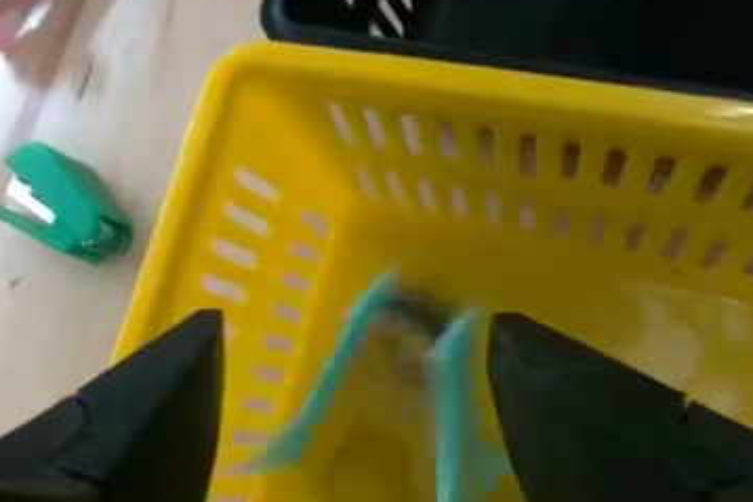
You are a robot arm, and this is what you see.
- Teleop question: on the wrist feed, do I drive up or down to aim at the teal staple remover at (455, 429)? Answer in a sentence.
- To face the teal staple remover at (455, 429) head-on, the arm should shift in its camera frame down.
- Would the hand remain short of the teal staple remover at (455, 429) following a 0.052 m forward move along its axis? Return a boolean.
- false
- With depth held fixed, what translation aligns the gripper with the yellow bin at (722, 253)? Answer in a sentence.
- Getting the TCP in line with the yellow bin at (722, 253) takes 0.067 m right and 0.010 m up.
- Which way, and how far, should the hand shift sideways to be centered on the teal staple remover at (455, 429)? Answer in a sentence.
- The side offset from the fingertips to the teal staple remover at (455, 429) works out to 0.021 m right.
